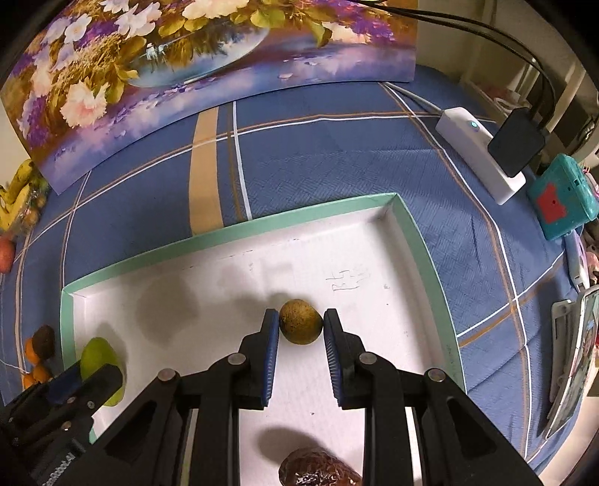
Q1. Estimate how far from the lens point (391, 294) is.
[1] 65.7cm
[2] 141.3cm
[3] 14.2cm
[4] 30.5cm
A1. 3

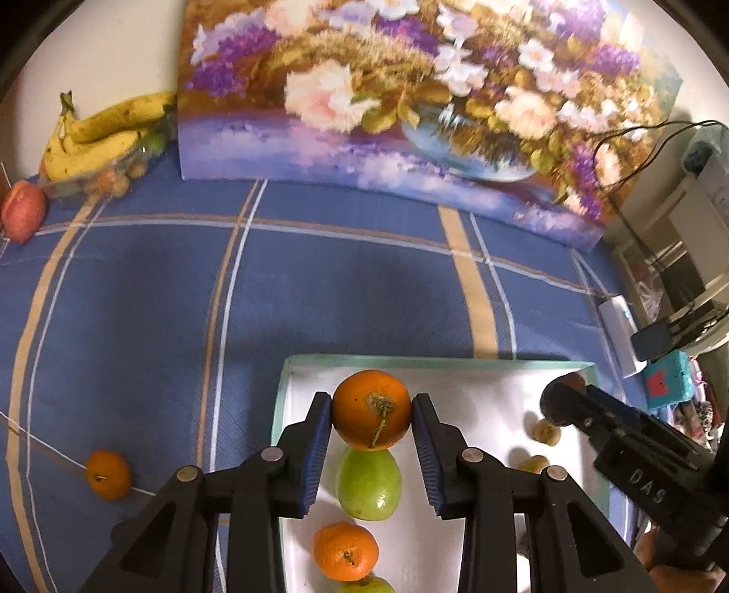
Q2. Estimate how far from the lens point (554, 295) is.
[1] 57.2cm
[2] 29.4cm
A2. 2

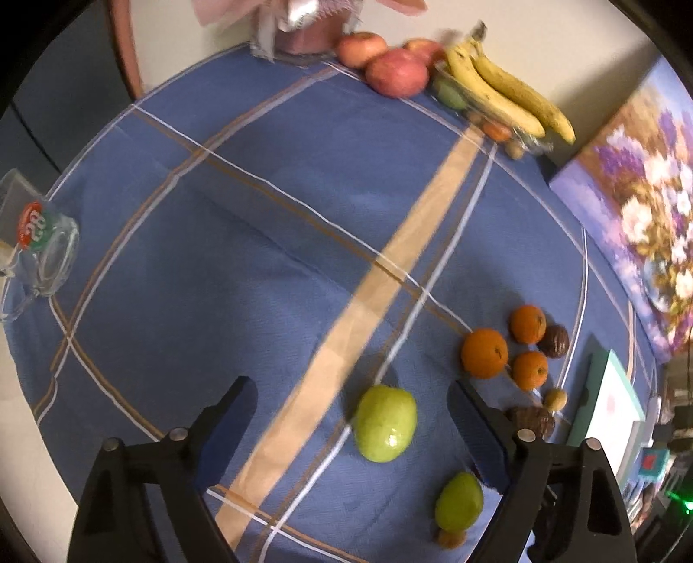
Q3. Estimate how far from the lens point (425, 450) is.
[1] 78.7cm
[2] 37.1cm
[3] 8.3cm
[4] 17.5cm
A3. 4

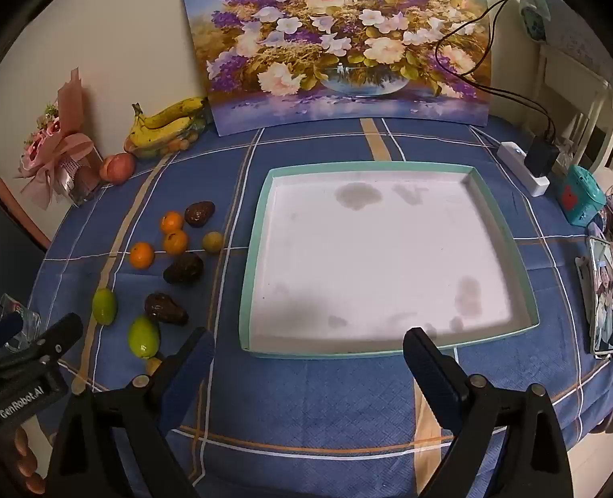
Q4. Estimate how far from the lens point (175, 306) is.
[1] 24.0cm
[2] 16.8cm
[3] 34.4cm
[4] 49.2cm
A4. 1

